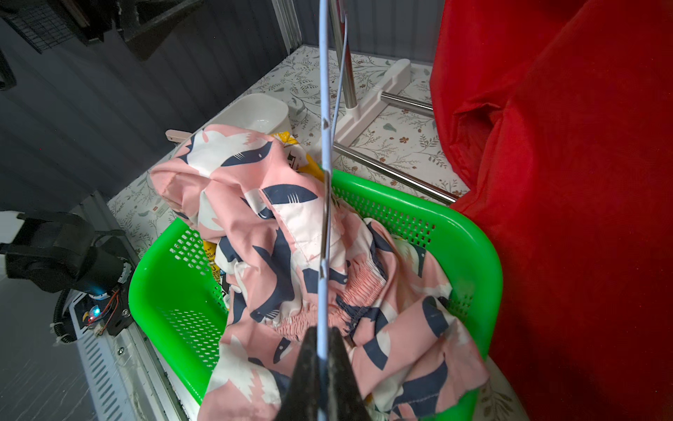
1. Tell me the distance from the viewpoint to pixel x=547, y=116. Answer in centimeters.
~19 centimeters
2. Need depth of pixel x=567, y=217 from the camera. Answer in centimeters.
~18 centimeters
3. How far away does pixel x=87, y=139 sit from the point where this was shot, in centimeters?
~54 centimeters
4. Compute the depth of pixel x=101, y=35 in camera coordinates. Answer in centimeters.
~19 centimeters
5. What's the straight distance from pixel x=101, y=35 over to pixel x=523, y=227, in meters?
~0.40 meters
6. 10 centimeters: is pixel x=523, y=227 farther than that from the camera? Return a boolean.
true
